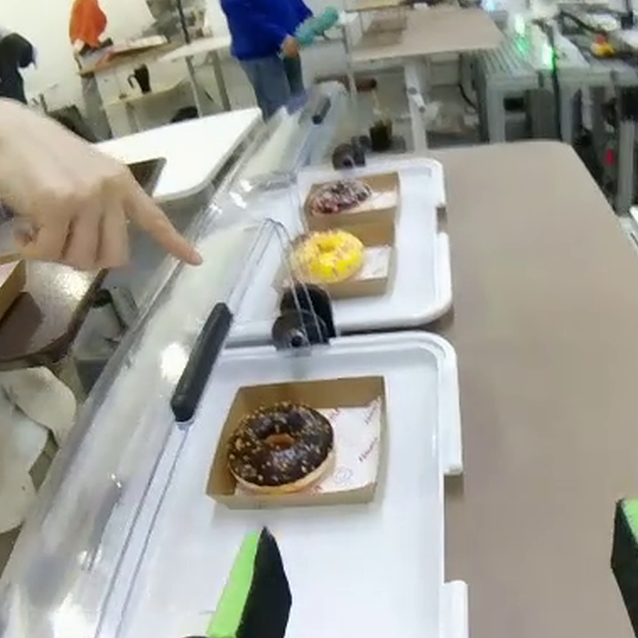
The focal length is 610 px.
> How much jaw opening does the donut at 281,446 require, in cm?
9.1 cm
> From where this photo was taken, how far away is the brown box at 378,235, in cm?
80.5 cm
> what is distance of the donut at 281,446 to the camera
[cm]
50.6 cm
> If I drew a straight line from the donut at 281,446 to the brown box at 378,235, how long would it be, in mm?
386 mm
